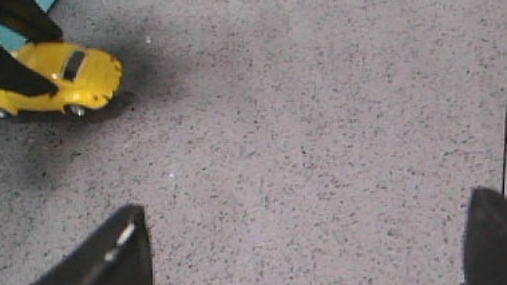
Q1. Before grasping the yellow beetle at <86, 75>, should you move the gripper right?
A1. no

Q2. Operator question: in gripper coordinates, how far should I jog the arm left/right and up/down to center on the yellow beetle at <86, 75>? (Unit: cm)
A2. left by 14.9 cm, down by 9.0 cm

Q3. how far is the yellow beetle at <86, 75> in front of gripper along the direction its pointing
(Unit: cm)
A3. 31.3 cm

